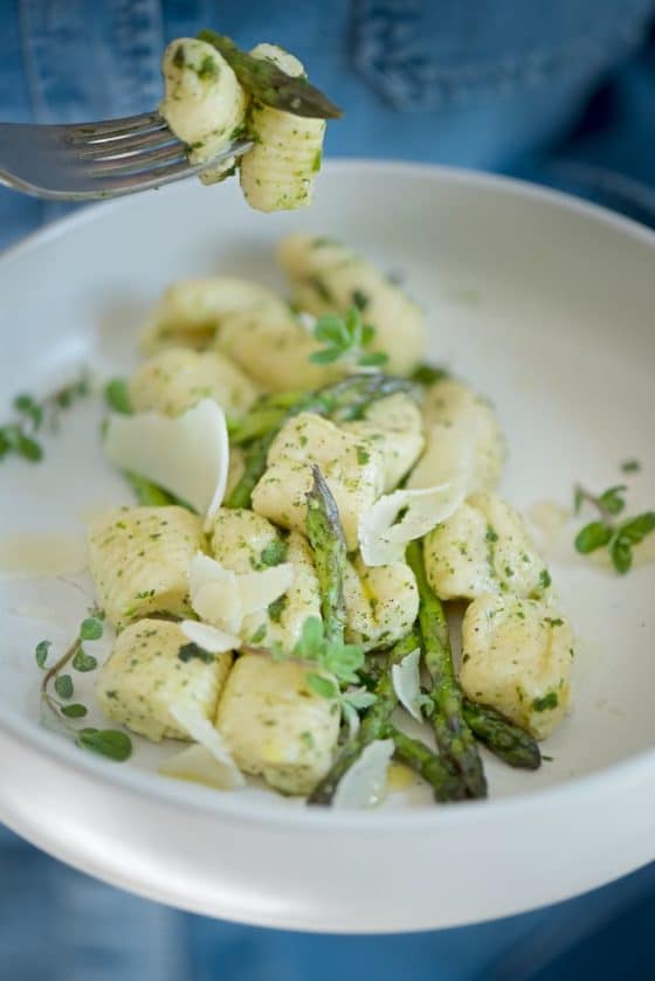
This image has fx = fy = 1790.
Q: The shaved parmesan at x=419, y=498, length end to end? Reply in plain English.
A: It measures roughly 4.2cm.
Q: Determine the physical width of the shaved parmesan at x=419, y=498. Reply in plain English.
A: Around 1.3cm, I'd say.
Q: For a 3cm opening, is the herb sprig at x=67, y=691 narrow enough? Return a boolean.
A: True
